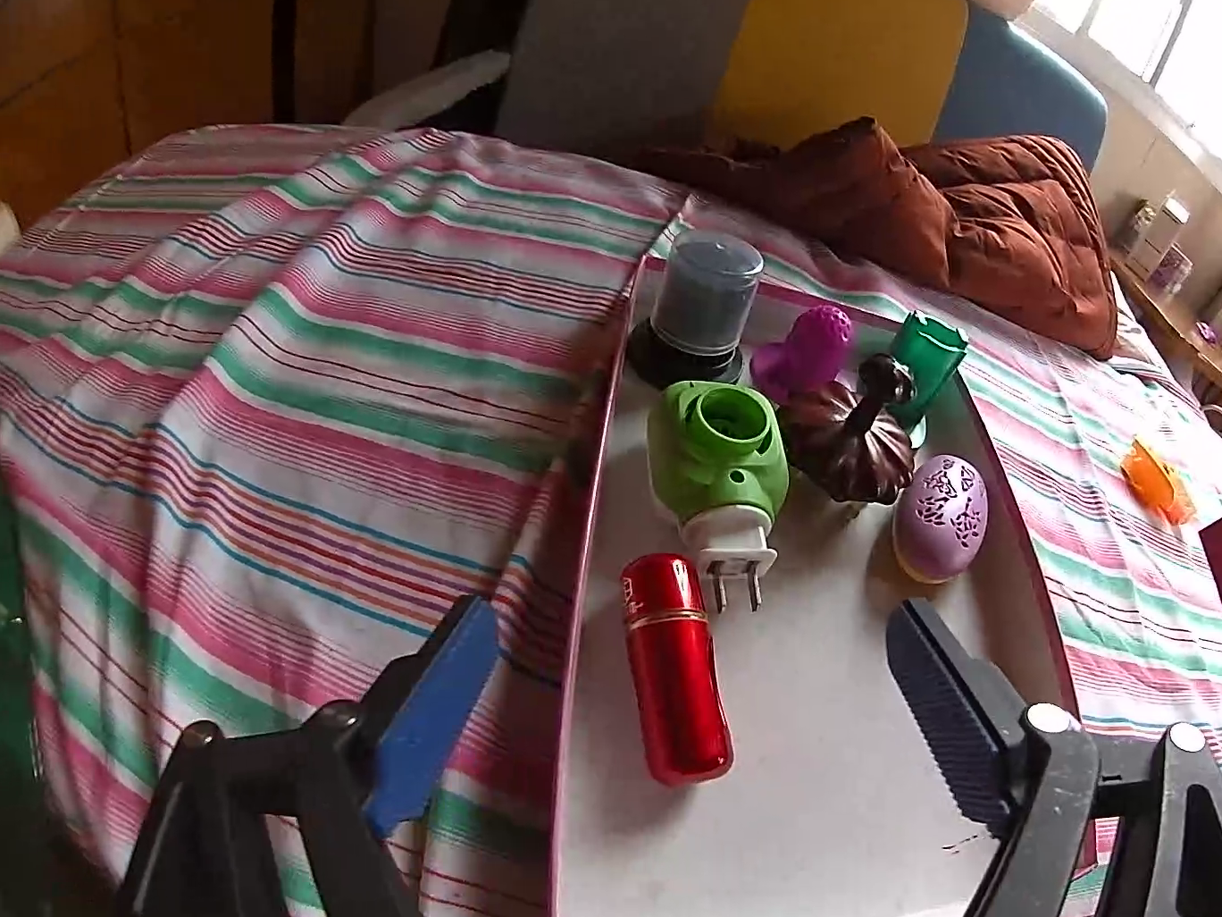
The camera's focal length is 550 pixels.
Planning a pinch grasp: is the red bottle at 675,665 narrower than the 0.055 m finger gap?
Yes.
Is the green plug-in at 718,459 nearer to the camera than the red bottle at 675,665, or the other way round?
red bottle
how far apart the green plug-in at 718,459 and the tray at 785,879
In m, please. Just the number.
0.145
